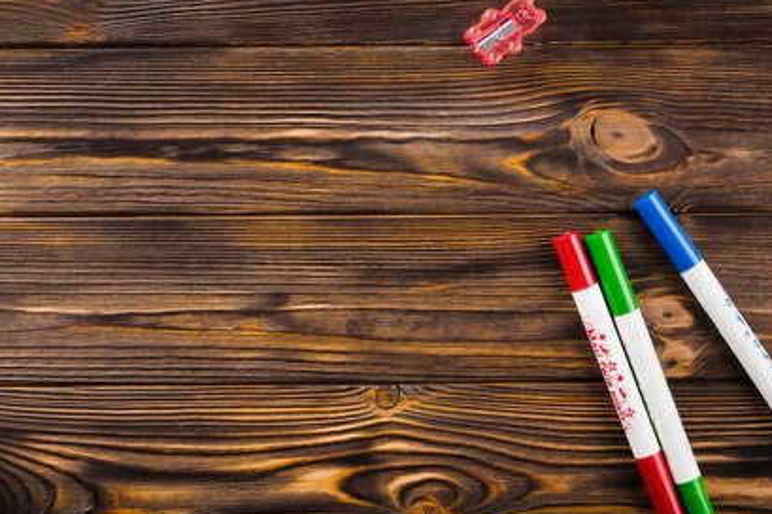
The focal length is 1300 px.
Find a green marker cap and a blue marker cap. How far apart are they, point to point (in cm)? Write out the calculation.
Green marker cap: pixel (612, 273), depth ≈ 59.1 cm
Blue marker cap: pixel (667, 229), depth ≈ 59.5 cm
Offset across the image ≈ 3.3 cm
Depth offset = 59.5 − 59.1 = 0.4 cm
Distance = √(offset across the image² + depth offset²) = √(3.3² + 0.4²) = 3.3 cm
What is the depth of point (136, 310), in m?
0.60
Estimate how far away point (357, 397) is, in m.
0.60
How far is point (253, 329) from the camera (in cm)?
60.1
